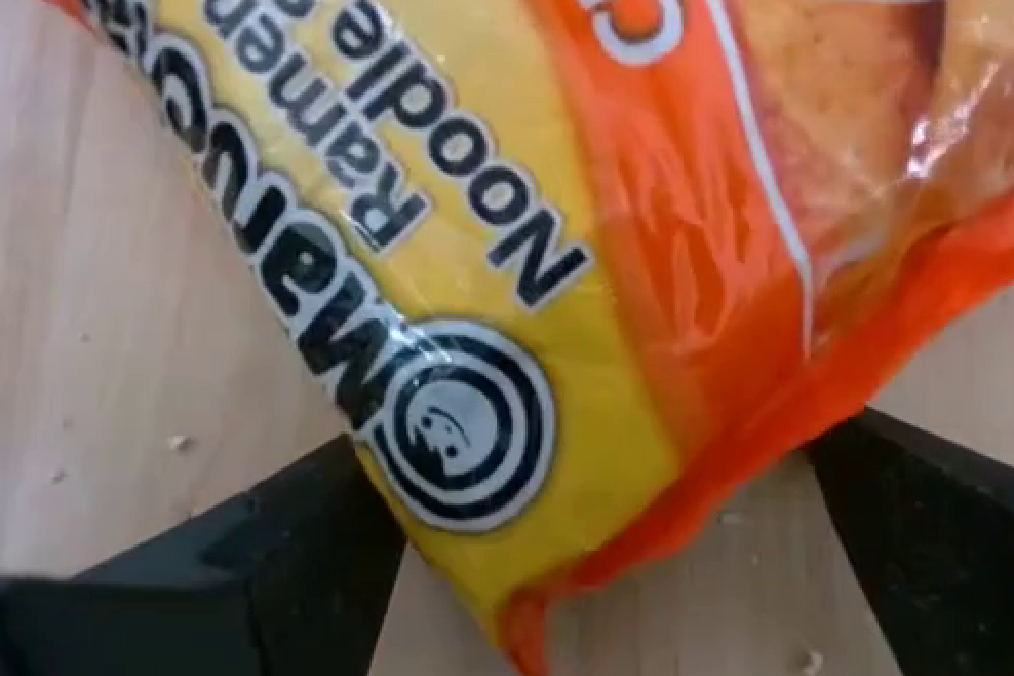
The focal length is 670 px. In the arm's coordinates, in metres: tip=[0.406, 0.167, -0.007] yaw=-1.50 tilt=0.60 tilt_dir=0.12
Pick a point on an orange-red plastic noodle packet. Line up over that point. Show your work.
Orange-red plastic noodle packet: pixel (622, 192)
Going straight down, the gripper lands at: (615, 442)
Error right in the image ≈ 0.000 m
Error up in the image ≈ 0.023 m
Image right, in the arm's axes = (cos(yaw), sin(yaw)) = (cos(-1.50), sin(-1.50)) = (0.071, -0.997)
Image up, in the arm's axes = (-sin(yaw), cos(yaw)) = (0.997, 0.071)
Move = error right × image right + error up × image up = 0.000 × (0.071, -0.997) + 0.023 × (0.997, 0.071) = (0.023, 0.002) m
Target = tip + move = (0.406, 0.167) + (0.023, 0.002) = (0.429, 0.169) m
Length of the move = √(0.023² + 0.002²) = 0.023 m
Lined up to begin with (within 0.02 m)? 0.023 ≥ 0.02, so no
